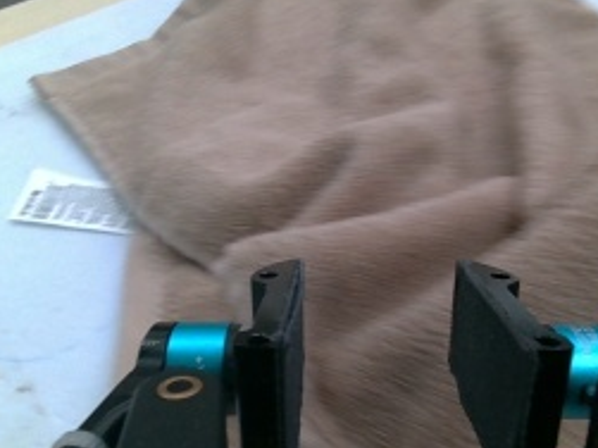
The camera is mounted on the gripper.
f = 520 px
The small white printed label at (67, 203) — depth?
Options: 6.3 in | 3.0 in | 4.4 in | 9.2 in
9.2 in
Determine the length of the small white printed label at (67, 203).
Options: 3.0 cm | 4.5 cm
4.5 cm
